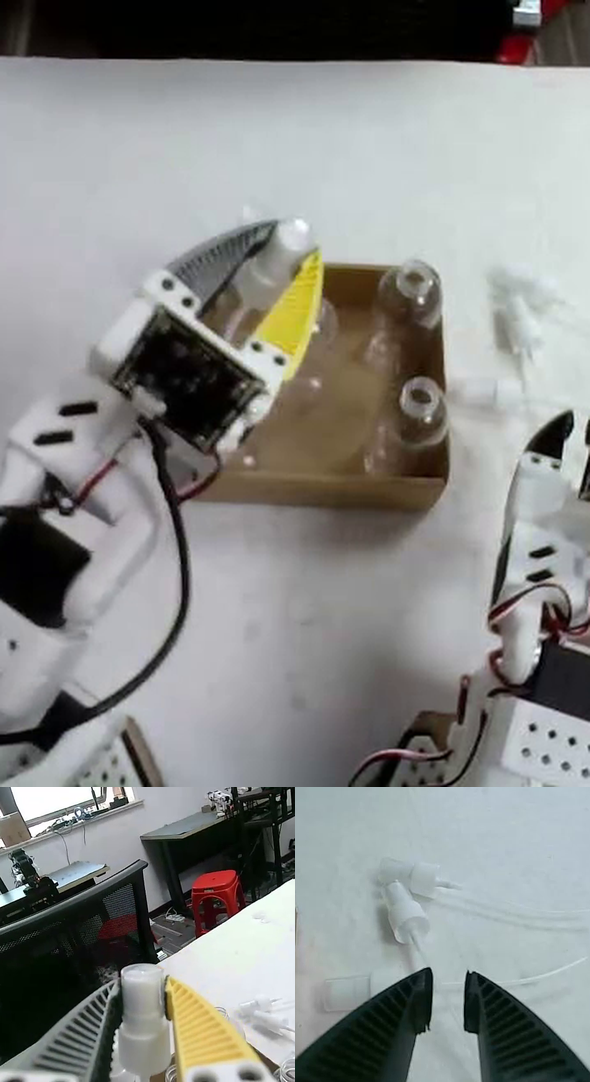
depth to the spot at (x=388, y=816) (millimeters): 327
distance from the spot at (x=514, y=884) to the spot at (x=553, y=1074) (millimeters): 210
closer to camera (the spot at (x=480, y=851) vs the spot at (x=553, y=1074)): spot at (x=553, y=1074)
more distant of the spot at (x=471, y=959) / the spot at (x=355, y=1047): spot at (x=471, y=959)
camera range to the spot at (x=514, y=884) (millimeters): 285
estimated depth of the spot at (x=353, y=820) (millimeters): 322
